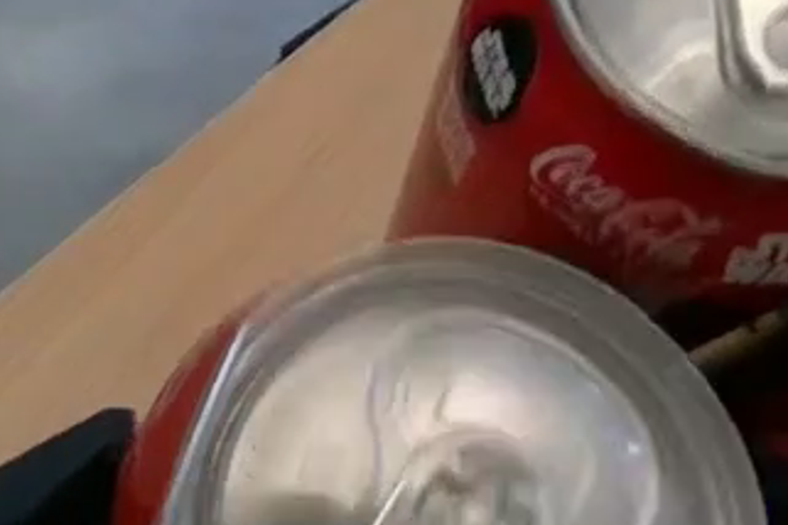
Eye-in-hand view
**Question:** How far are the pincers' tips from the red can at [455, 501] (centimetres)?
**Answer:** 4.0 cm

